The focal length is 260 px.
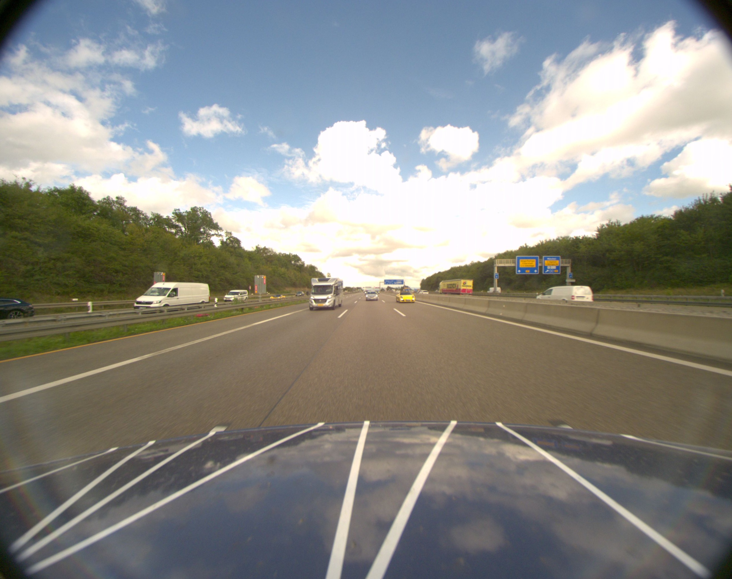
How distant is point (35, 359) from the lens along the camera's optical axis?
7.20m

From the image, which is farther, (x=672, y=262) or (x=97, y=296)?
(x=672, y=262)

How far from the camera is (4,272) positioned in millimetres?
18057

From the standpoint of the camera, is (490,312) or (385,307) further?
(385,307)

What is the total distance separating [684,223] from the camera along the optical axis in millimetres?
41322

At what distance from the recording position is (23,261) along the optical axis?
66.3 ft

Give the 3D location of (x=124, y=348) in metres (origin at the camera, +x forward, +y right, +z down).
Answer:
(8.33, -7.88, 1.81)

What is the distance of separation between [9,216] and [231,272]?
30.1m

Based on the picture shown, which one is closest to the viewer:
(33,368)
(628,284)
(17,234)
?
(33,368)

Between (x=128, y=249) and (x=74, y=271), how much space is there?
10035 millimetres

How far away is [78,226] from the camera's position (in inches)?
1079

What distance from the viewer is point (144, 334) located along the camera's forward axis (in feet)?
35.9

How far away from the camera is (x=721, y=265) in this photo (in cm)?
3648

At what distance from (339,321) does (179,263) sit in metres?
37.6

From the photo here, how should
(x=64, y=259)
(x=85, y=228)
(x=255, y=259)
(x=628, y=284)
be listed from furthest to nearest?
(x=255, y=259) → (x=628, y=284) → (x=85, y=228) → (x=64, y=259)

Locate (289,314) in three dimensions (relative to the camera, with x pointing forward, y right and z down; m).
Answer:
(18.51, -5.61, 1.59)

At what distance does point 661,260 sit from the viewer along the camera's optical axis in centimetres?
4505

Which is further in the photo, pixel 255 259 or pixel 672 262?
pixel 255 259

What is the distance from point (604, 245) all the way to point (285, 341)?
72.7 meters

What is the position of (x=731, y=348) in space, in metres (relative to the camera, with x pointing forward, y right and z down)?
(4.77, 6.77, 1.04)

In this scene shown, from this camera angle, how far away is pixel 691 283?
39.1 meters

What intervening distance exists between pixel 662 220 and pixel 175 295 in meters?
82.3

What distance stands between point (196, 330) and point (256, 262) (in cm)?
6870
